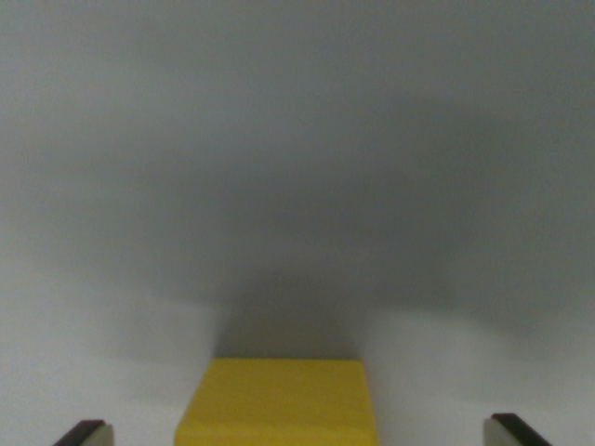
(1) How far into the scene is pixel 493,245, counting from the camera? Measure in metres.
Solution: 0.157 metres.
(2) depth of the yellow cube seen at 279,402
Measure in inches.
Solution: 5.2 inches.
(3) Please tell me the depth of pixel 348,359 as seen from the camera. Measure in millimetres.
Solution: 162 millimetres.
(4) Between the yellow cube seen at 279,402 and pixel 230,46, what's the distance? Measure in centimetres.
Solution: 9.2 centimetres.
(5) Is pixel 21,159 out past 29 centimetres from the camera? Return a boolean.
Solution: False
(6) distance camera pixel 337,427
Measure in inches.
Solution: 4.8 inches.
